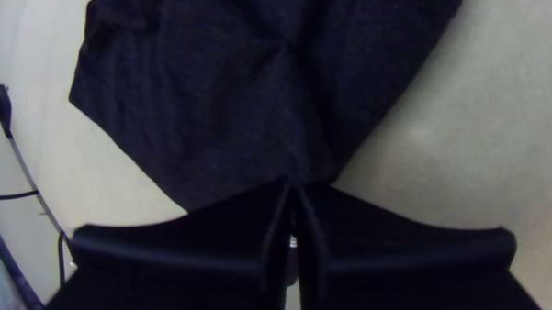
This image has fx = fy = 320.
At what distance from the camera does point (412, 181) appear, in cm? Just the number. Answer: 12.0
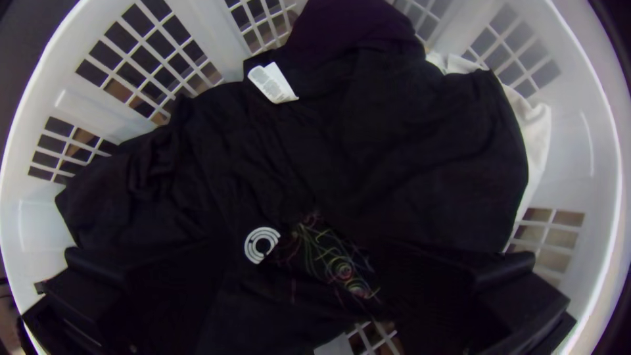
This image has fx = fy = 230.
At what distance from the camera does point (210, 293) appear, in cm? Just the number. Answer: 7.9
